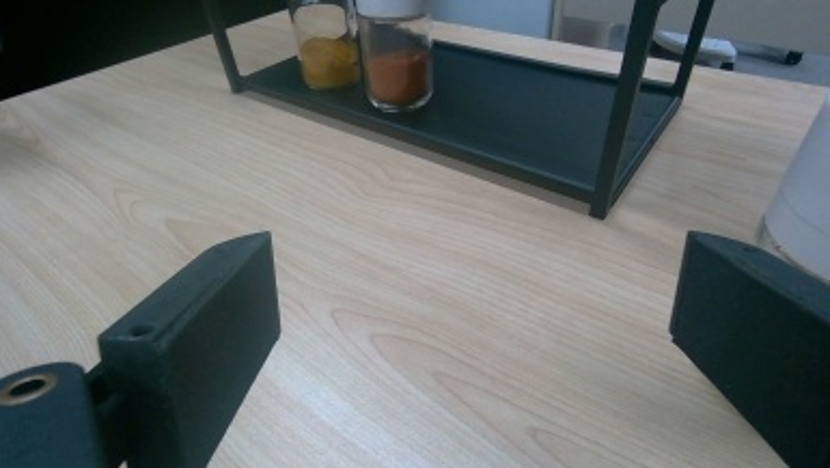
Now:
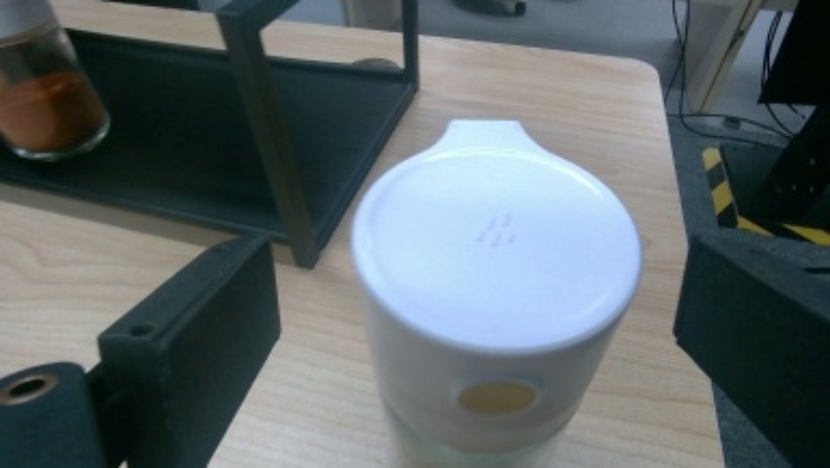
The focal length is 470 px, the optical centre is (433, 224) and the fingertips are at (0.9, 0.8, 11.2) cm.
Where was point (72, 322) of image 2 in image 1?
[418, 218]
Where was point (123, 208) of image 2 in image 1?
[442, 151]
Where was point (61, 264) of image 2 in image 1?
[403, 180]
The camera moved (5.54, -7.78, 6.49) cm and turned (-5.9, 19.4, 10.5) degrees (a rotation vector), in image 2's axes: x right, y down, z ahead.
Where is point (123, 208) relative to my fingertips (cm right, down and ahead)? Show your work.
Same point in image 1: (442, 151)
Lens distortion: small
Corrected for the turn = (442, 151) rotated by (5.9, -19.4, -10.5) degrees = (257, 109)
Shift in x = 257 - 123 = 134 px
Pixels from centre = 257 - 433 = -176 px
Depth = (focal length × move right - pixels from centre × move ahead) / shift = (470 × 5.54 - (-176) × 6.49) / 134 = (2603.8 - (-1142.24)) / 134 = 3746.04 / 134 = 28.0 cm
Right of the camera ≈ -18.7 cm
Down from the camera ≈ -1.0 cm
From the fingertips = (right, down, depth) - fingertips = (-18.7, -1.0, 28.0) - (0.9, 0.8, 11.2) = (-19.6, -1.8, 16.8) cm
Between the fingers? no
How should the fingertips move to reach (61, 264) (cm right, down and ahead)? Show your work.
Same point in image 1: (403, 180)
Lens distortion: small
Corrected for the turn = (403, 180) rotated by (5.9, -19.4, -10.5) degrees = (218, 147)
Shift in x = 218 - 61 = 157 px
Pixels from centre = 218 - 433 = -215 px
Depth = (focal length × move right - pixels from centre × move ahead) / shift = (470 × 5.54 - (-215) × 6.49) / 157 = (2603.8 - (-1395.35)) / 157 = 3999.15 / 157 = 25.5 cm
Right of the camera ≈ -20.4 cm
Down from the camera ≈ 2.2 cm
From the fingertips = (right, down, depth) - fingertips = (-20.4, 2.2, 25.5) - (0.9, 0.8, 11.2) = (-21.3, 1.4, 14.3) cm
Between the fingers? no
